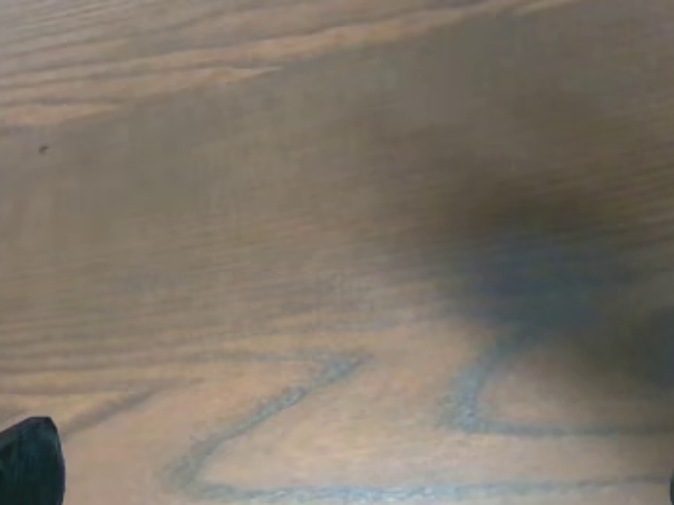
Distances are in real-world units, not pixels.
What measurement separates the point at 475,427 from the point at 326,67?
21.7 cm

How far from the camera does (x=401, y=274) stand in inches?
12.38

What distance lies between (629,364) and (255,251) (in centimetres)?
19.4

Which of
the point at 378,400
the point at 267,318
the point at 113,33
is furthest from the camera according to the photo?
the point at 113,33

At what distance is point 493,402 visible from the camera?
284 millimetres

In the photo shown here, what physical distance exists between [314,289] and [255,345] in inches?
1.63

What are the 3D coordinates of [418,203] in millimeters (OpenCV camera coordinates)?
(43, -26, 324)

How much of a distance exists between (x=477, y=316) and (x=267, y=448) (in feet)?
0.40

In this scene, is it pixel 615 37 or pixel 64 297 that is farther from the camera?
pixel 64 297

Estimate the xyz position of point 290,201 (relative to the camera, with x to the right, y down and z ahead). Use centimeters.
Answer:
(-2.5, -2.8, 34.3)

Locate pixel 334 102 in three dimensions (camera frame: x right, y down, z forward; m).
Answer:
(-0.001, -0.086, 0.356)

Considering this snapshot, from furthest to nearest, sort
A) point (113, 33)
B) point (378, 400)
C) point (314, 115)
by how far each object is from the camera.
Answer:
point (113, 33) → point (314, 115) → point (378, 400)

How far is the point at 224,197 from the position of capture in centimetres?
35.4

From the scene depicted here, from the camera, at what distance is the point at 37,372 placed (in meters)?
0.35

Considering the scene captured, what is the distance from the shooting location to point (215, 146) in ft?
1.20

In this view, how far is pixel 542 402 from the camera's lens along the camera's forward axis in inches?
10.98

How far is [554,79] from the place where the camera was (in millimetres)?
327

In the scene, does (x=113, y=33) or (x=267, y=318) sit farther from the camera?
(x=113, y=33)

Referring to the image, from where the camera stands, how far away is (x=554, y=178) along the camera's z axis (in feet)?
1.02

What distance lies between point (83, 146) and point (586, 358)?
1.030 feet

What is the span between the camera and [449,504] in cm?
27.6

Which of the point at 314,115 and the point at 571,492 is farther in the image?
the point at 314,115

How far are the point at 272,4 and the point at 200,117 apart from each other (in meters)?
0.09
